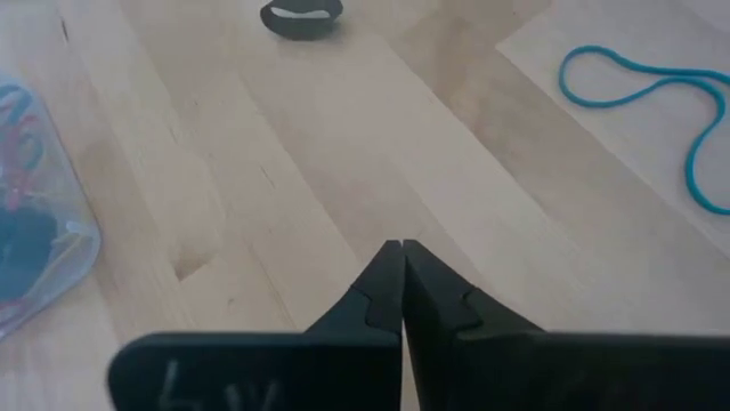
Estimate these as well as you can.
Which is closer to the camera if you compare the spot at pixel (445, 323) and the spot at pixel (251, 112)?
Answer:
the spot at pixel (445, 323)
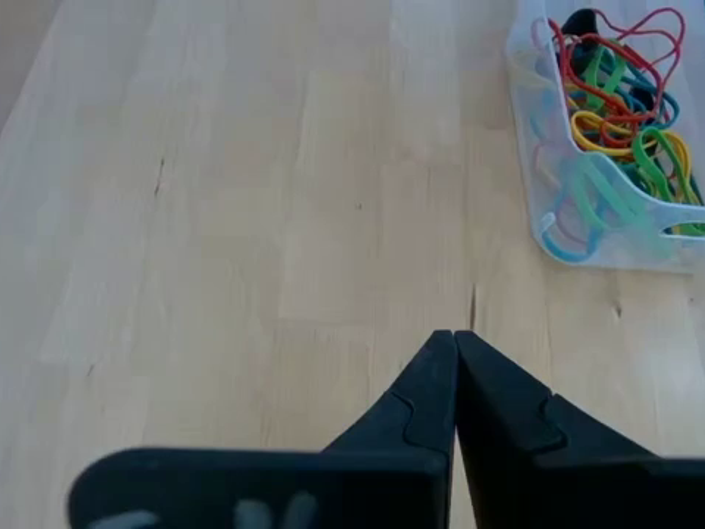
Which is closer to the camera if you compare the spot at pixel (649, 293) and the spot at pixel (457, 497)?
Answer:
the spot at pixel (457, 497)
